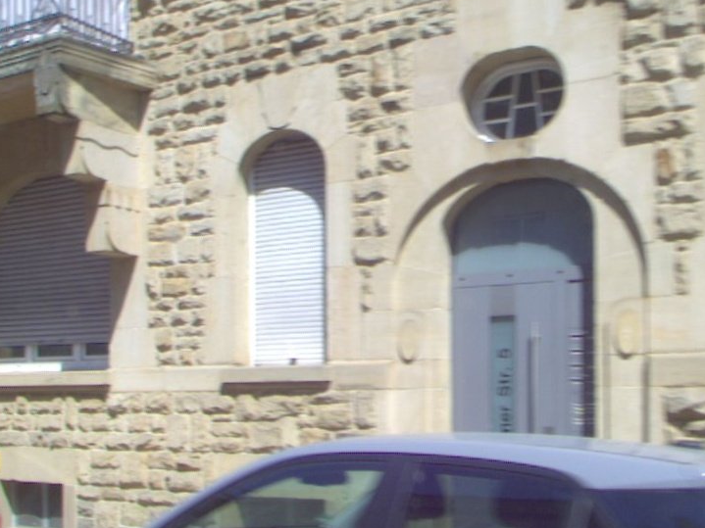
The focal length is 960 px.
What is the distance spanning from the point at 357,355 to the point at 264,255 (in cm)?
150

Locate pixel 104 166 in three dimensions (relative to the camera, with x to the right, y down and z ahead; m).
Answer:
(-2.31, -0.86, 9.24)

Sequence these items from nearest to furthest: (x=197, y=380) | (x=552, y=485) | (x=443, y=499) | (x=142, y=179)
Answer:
(x=552, y=485) → (x=443, y=499) → (x=197, y=380) → (x=142, y=179)

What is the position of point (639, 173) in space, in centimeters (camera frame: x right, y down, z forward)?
(207, -61, 697)

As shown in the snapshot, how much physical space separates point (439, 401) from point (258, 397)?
5.75 feet

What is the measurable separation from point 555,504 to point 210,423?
6.24 metres

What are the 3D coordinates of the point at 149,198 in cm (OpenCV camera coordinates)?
(-195, -59, 951)

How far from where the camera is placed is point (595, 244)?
24.3ft

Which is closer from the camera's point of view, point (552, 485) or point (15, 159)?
point (552, 485)

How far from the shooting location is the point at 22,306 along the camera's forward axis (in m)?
10.8

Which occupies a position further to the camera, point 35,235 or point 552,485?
point 35,235

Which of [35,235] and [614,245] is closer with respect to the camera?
[614,245]

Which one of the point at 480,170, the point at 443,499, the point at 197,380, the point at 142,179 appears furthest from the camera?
the point at 142,179

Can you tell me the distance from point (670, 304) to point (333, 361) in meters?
2.84

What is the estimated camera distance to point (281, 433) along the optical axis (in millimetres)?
8327

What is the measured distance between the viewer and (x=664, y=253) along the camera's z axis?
682cm

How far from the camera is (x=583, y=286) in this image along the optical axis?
7392mm

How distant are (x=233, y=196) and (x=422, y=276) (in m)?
2.09

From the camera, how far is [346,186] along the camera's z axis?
8.32 m

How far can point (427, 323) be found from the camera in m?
7.80

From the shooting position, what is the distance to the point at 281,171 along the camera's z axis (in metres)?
8.97

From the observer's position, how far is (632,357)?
6868mm

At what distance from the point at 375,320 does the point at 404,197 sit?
100cm
